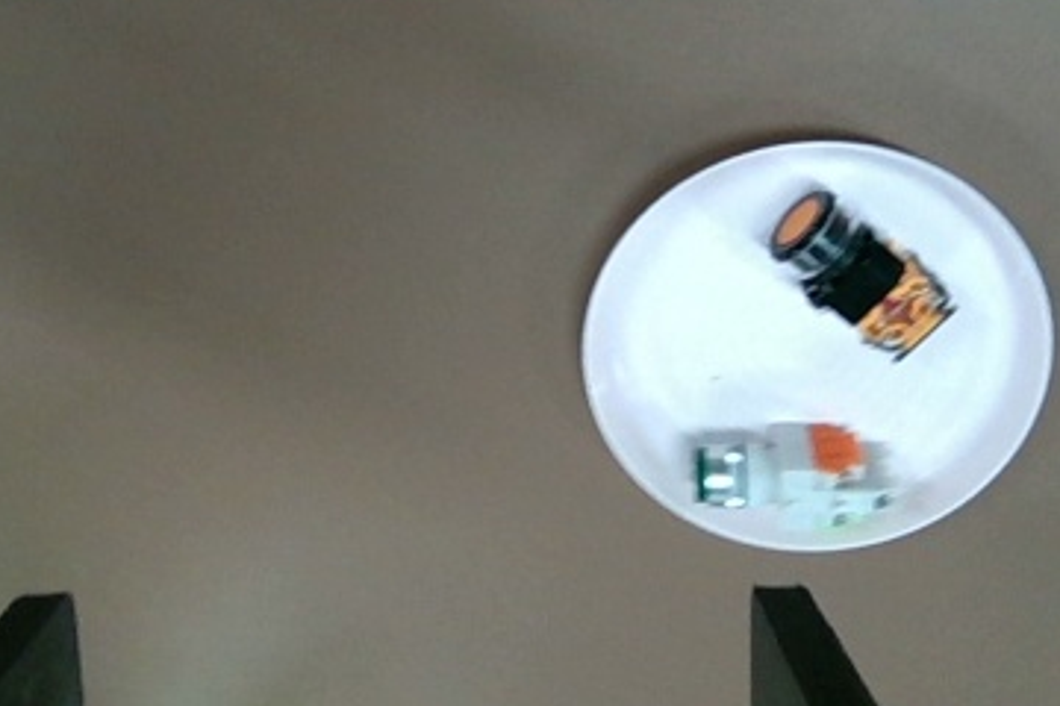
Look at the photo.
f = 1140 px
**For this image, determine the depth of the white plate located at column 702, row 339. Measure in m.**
0.482 metres.

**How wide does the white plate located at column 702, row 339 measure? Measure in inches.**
7.4 inches.

